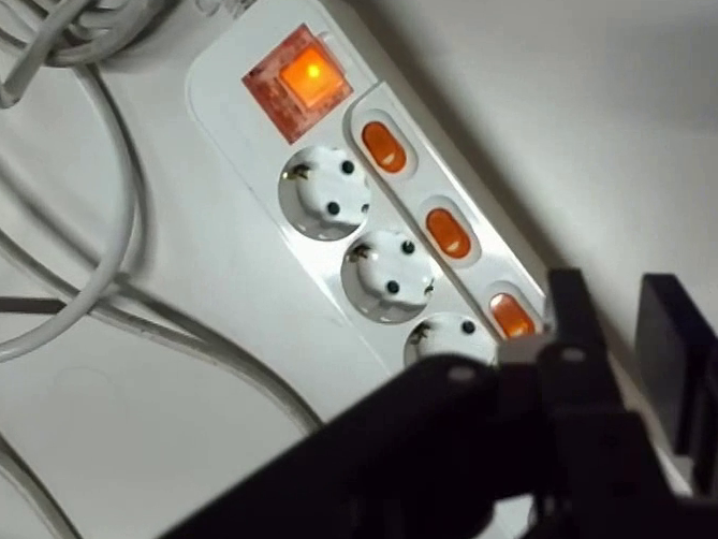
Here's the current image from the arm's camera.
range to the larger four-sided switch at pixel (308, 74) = 12 in
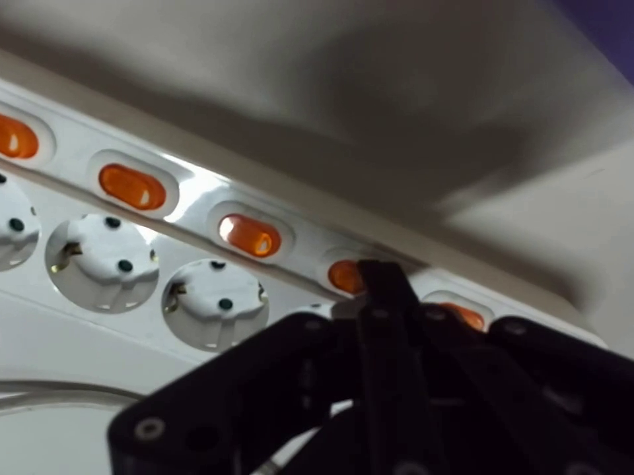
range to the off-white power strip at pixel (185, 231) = 6 in
